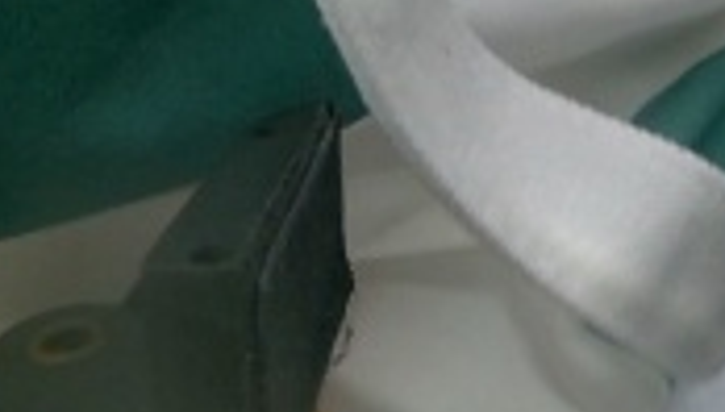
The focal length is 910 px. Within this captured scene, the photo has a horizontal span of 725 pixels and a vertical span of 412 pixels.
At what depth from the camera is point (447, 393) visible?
19.6 centimetres

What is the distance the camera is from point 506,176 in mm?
89

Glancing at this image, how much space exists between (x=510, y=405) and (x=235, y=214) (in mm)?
126

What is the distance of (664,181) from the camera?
0.288 feet

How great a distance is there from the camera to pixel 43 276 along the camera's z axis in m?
0.190

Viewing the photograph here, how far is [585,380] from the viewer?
0.624ft

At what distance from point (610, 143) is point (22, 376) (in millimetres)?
55

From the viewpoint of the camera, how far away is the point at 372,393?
0.197m

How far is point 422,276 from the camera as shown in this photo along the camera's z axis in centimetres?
20.6

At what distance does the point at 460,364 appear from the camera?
0.650 ft

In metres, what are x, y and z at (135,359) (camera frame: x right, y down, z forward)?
(-0.016, 0.011, 0.070)

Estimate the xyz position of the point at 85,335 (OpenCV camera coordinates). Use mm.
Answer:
(-21, 10, 74)

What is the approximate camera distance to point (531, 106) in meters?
0.090

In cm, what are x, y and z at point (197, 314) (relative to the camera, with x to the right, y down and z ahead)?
(-1.2, 0.8, 7.4)
